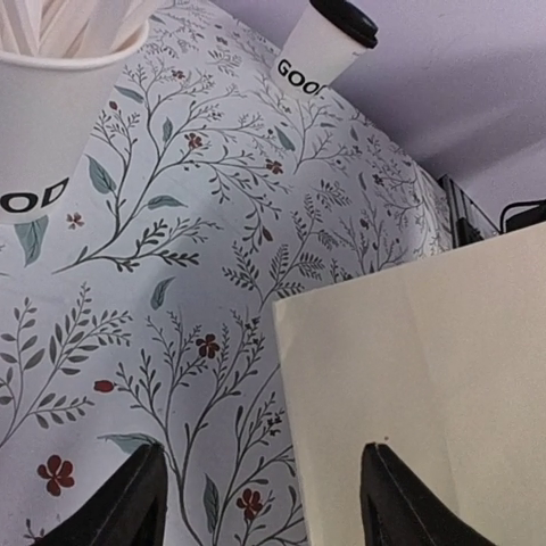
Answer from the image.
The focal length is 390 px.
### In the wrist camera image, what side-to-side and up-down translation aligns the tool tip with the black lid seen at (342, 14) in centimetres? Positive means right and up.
+8.0, +17.8

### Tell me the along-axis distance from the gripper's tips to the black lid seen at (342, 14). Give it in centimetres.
34.9

